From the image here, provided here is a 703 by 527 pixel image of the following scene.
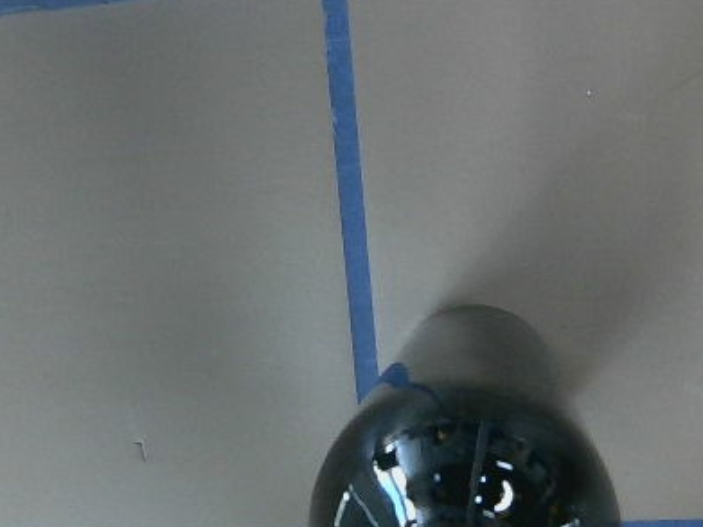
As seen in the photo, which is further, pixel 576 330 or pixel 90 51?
pixel 90 51

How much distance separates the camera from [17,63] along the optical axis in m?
0.358

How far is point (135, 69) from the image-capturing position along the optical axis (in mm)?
349

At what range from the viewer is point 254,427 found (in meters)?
0.354

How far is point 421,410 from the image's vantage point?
18.7cm

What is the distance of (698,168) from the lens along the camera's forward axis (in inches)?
12.31

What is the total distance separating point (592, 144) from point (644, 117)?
0.070 ft

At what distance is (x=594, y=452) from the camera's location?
0.627ft

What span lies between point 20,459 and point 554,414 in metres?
0.274

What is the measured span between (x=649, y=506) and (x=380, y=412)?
186mm

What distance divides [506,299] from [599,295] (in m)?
0.036

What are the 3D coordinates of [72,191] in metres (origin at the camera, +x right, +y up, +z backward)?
(-0.118, 0.030, -0.359)

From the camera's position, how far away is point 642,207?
0.318 m

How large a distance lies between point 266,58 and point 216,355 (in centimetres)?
12.4

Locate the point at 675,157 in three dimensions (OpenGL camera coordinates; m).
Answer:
(0.123, 0.040, -0.314)

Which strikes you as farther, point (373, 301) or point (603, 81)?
point (373, 301)

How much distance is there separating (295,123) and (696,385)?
0.624 feet

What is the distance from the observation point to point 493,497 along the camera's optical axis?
17.1cm

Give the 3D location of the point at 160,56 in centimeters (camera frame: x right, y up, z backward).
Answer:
(-7.8, 8.4, -34.6)

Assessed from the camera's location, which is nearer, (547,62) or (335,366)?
(547,62)

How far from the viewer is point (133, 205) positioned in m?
0.354
